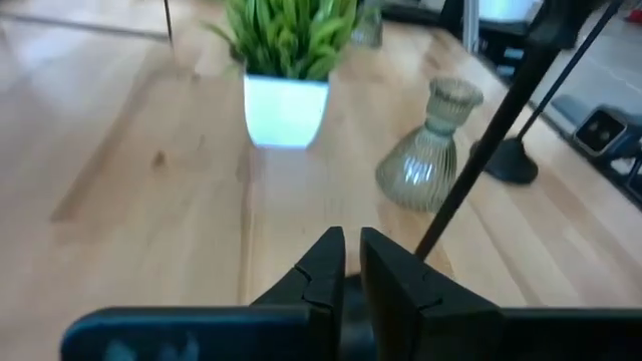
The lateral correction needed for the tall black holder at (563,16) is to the right.
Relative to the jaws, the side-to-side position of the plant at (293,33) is three centimetres to the left.
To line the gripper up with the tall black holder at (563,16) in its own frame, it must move seven centimetres up.
